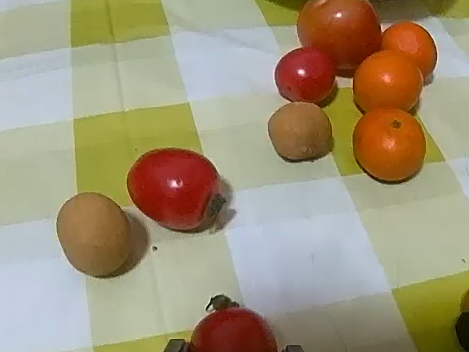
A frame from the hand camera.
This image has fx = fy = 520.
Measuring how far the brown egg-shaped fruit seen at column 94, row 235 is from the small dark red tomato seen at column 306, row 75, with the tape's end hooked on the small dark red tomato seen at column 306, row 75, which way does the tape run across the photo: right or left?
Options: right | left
left
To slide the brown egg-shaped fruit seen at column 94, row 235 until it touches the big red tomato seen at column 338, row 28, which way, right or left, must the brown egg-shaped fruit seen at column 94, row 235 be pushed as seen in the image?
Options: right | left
right
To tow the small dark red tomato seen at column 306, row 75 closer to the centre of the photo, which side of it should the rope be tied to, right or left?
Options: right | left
left
